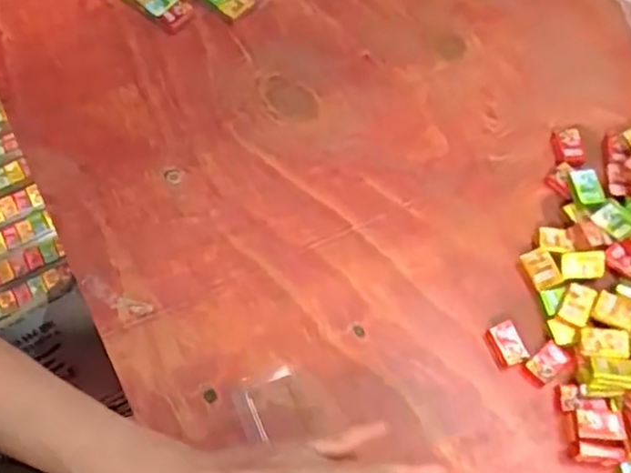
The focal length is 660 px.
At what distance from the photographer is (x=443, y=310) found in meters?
0.429

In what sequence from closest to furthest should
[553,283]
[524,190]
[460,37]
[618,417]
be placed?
1. [618,417]
2. [553,283]
3. [524,190]
4. [460,37]

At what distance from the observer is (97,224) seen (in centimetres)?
44.3

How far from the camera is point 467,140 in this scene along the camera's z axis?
1.623ft

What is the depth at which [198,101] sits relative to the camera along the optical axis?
49.3 cm

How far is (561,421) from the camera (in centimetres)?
40.4

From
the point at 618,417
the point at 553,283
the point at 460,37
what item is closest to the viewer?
the point at 618,417

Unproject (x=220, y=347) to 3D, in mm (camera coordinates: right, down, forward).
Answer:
(-61, 71, 408)

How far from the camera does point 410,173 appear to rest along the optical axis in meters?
0.474

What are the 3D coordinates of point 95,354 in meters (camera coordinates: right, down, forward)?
(-0.206, 0.110, 0.591)

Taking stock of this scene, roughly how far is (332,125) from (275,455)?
0.247 m

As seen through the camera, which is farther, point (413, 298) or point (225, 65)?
point (225, 65)

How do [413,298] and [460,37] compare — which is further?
[460,37]

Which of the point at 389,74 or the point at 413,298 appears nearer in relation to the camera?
the point at 413,298

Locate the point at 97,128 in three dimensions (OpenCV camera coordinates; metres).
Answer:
(-0.160, -0.078, 0.471)

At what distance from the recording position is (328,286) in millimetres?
428

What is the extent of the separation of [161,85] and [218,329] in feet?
0.649

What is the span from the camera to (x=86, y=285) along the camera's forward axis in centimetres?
42.3

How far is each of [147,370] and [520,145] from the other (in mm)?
302

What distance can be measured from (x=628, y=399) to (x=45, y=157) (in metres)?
0.407

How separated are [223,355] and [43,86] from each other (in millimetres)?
252

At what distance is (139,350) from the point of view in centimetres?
40.3

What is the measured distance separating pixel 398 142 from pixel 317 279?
0.122 meters
